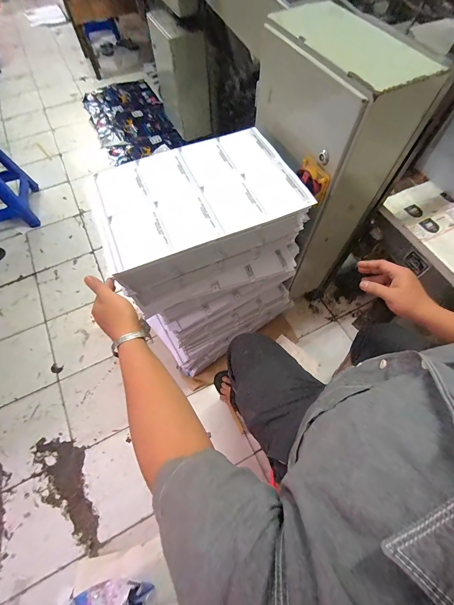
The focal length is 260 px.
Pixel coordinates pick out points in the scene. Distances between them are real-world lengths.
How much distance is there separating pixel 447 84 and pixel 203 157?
50.5 centimetres

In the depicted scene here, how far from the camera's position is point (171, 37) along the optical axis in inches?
42.40

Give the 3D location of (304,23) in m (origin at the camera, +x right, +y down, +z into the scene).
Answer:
(0.166, -0.602, 0.571)

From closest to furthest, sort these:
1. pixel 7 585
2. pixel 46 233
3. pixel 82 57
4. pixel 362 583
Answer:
1. pixel 362 583
2. pixel 7 585
3. pixel 46 233
4. pixel 82 57

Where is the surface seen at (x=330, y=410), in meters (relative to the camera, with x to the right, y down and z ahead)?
(0.097, 0.101, 0.248)

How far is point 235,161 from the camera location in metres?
0.64

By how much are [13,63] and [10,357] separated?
203.9 centimetres

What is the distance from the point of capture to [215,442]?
0.97m

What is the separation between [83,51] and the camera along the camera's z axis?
183.2cm

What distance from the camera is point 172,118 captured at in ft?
4.77

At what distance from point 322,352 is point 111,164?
1.52 metres

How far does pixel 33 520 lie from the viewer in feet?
2.79

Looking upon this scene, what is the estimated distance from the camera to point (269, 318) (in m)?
1.08

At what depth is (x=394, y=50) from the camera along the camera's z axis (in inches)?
20.36

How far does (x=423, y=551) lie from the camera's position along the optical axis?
0.357 feet

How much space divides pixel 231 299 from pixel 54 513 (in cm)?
90.5

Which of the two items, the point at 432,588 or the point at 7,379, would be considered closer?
the point at 432,588

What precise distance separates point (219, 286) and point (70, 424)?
79.3 centimetres

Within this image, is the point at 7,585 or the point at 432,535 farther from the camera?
the point at 7,585

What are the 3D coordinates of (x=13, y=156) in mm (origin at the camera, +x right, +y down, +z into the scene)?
(-1187, -812, 1474)

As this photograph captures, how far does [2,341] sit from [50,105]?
59.69 inches

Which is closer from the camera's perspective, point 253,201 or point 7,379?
point 253,201

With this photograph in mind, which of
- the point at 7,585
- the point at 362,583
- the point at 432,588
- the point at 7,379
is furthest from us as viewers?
the point at 7,379
